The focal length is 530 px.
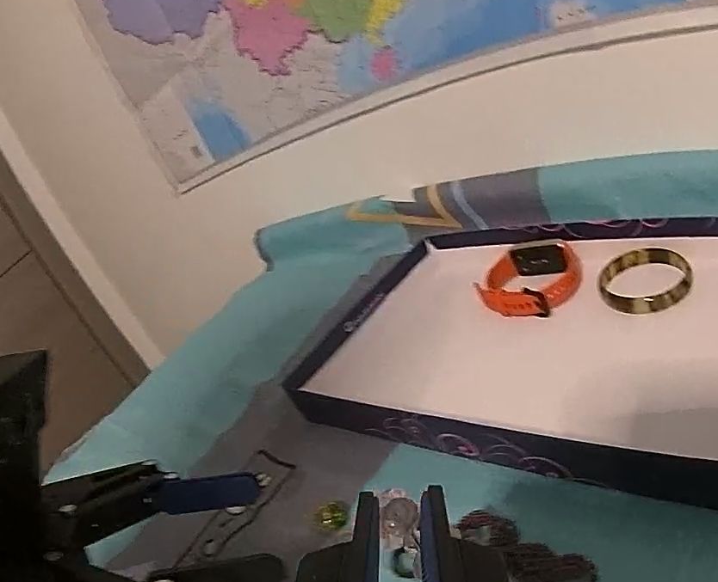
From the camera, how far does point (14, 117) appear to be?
3.881ft

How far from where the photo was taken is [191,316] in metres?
1.167

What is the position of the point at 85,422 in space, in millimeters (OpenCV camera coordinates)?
(-807, 354, 1363)

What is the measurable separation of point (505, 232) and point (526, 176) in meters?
0.081

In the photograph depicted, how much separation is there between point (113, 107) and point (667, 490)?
95.7 centimetres

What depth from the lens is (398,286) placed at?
1.391 ft

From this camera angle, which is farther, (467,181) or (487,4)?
(467,181)

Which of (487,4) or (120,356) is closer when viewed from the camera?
(487,4)

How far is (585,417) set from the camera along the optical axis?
236mm

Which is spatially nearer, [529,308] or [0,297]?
[529,308]

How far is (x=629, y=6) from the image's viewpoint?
303 millimetres

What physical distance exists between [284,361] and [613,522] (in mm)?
315

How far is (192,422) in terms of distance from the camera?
440 mm

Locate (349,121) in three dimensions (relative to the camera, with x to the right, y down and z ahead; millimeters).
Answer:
(-12, -182, 544)

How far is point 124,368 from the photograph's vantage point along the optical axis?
1.470m

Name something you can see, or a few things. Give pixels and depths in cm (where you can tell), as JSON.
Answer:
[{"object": "tortoiseshell bangle", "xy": [645, 284]}, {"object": "dark red beaded bracelet", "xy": [531, 561]}, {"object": "orange watch", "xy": [531, 282]}, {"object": "dark blue tray", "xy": [531, 462], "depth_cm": 21.9}]

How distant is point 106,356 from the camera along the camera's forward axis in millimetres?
1433

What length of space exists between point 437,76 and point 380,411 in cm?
31.5
